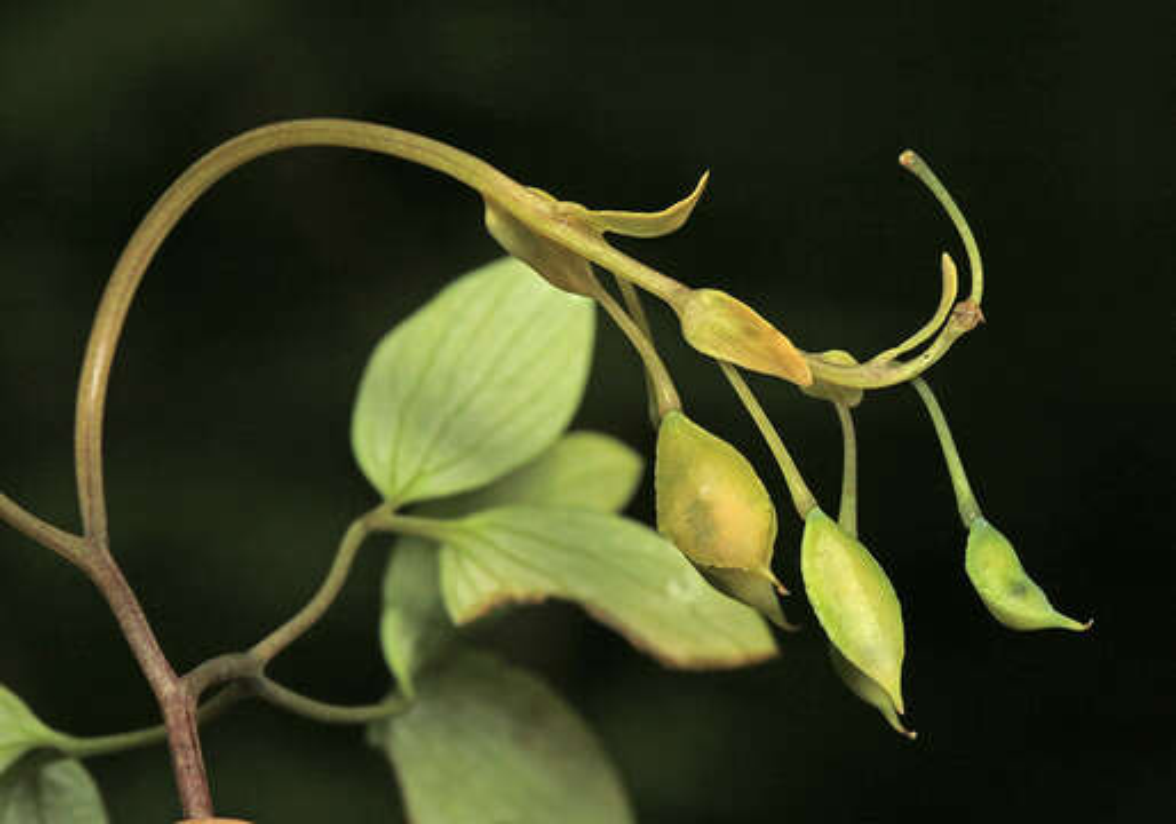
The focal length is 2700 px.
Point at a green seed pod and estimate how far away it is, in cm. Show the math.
Location: (717, 513)
Edges: (666, 415), (783, 626)
Size in the image = √((783 − 666)² + (626 − 415)²) = 241 px
Real size ≈ 1.4 cm
Depth = focal length × real size / size in the image = 2700 × 1.4 / 241 = 15.7 cm
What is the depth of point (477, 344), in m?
0.21
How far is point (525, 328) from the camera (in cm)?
21.6
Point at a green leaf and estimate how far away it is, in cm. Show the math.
Location: (600, 582)
Edges: (447, 536), (774, 642)
Size in the image = √((774 − 447)² + (642 − 536)²) = 344 px
Real size ≈ 2.6 cm
Depth = focal length × real size / size in the image = 2700 × 2.6 / 344 = 20.4 cm
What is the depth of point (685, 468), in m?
0.16
